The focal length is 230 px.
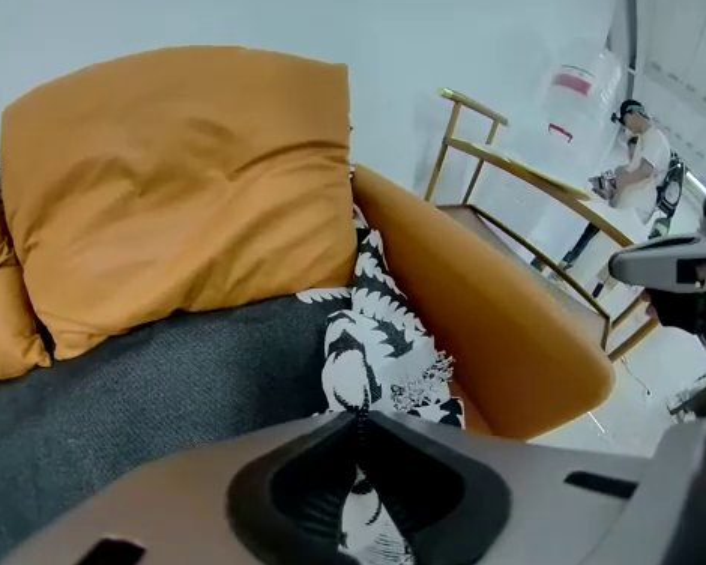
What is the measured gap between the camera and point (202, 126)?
0.202m

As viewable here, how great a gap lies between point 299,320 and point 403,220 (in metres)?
0.231

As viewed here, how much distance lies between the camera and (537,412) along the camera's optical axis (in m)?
0.219

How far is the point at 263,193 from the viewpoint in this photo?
268 millimetres

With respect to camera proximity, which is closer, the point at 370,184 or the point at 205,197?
the point at 205,197

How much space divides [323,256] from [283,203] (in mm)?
94

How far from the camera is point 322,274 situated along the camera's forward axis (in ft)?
1.124

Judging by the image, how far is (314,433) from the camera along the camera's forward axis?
0.254 feet

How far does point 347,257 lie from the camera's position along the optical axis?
354 millimetres

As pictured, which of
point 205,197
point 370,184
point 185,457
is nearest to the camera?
point 185,457

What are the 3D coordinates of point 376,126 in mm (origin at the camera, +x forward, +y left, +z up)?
(527, -58, 401)

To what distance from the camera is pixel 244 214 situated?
0.851ft

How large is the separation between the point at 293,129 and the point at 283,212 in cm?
11.2

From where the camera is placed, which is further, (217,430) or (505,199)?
(505,199)

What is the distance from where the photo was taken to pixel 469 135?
67.2 cm

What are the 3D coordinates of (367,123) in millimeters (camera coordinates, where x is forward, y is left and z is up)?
(509, -34, 395)

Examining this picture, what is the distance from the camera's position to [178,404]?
18.9 centimetres

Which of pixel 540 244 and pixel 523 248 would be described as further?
pixel 540 244

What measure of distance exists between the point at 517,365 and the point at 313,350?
265mm

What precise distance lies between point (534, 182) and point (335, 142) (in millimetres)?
415

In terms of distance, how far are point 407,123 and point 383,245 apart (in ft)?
1.389

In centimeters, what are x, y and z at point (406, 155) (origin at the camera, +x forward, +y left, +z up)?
(64.1, -16.0, 38.9)

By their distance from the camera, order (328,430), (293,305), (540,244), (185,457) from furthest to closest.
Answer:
(540,244) → (293,305) → (328,430) → (185,457)
